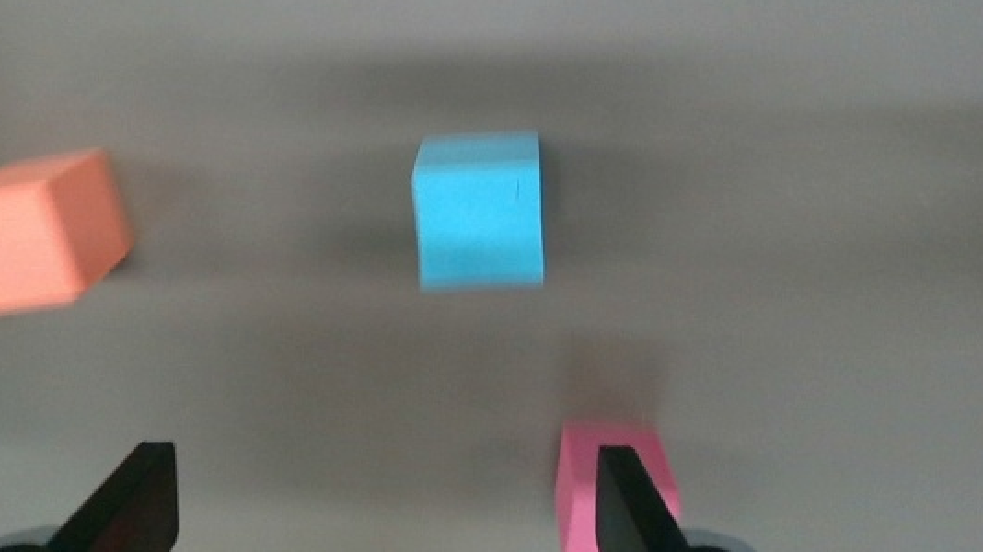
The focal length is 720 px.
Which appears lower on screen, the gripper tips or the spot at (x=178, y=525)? The spot at (x=178, y=525) is lower in the picture.
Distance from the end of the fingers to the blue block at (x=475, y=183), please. 183 mm, roughly.
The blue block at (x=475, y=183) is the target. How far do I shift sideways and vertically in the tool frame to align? You'd move 29 mm right and 51 mm up.
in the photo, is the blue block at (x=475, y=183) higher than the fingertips Yes.
